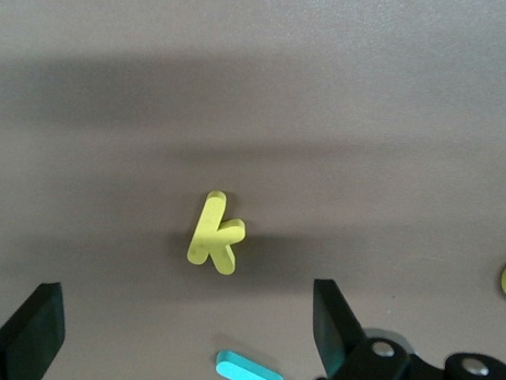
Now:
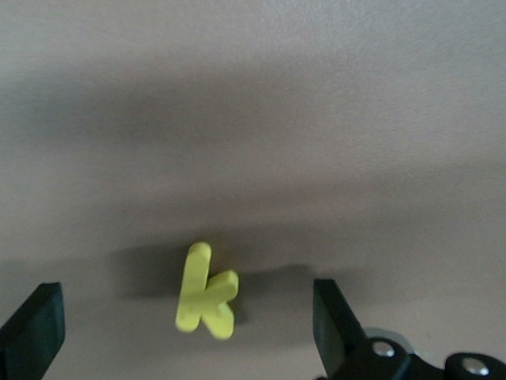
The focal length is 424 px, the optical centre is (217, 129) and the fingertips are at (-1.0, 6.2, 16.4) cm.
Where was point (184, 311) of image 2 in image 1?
[195, 247]
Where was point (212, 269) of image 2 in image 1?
[225, 215]
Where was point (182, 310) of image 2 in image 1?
[194, 246]
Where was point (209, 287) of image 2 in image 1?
[221, 229]
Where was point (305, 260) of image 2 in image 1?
[301, 218]
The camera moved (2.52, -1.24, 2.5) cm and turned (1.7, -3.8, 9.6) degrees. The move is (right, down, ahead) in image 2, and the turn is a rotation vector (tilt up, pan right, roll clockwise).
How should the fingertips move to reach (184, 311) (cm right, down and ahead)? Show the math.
In image 1: (195, 247)
Lens distortion: small
Without the rotation = (195, 247) rotated by (-1.7, 3.8, -9.6) degrees = (244, 260)
Shift in x = 244 - 184 = 60 px
Pixels from centre = 244 - 217 = 27 px
Depth = (focal length × move right - pixels from centre × move ahead) / shift = (424 × 2.52 - 27 × 2.5) / 60 = (1068.48 - 67.5) / 60 = 1000.98 / 60 = 16.7 cm
Right of the camera = (x - centre x) × depth / focal length = (184 - 217) × 16.7 / 424 = -1.3 cm
Down from the camera = (y - centre y) × depth / focal length = (311 - 129) × 16.7 / 424 = 7.2 cm
Offset = (right, down, depth) - fingertips = (-1.3, 7.2, 16.7) - (-1.0, 6.2, 16.4) = (-0.3, 1.0, 0.3) cm
Between the fingers? maybe
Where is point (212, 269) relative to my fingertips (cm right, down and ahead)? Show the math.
In image 1: (225, 215)
Lens distortion: small
Without the rotation = (225, 215) rotated by (-1.7, 3.8, -9.6) degrees = (269, 224)
Shift in x = 269 - 212 = 57 px
Pixels from centre = 269 - 217 = 52 px
Depth = (focal length × move right - pixels from centre × move ahead) / shift = (424 × 2.52 - 52 × 2.5) / 57 = (1068.48 - 130) / 57 = 938.48 / 57 = 16.5 cm
Right of the camera = (x - centre x) × depth / focal length = (212 - 217) × 16.5 / 424 = -0.2 cm
Down from the camera = (y - centre y) × depth / focal length = (269 - 129) × 16.5 / 424 = 5.4 cm
Offset = (right, down, depth) - fingertips = (-0.2, 5.4, 16.5) - (-1.0, 6.2, 16.4) = (0.8, -0.8, 0.1) cm
Between the fingers? yes
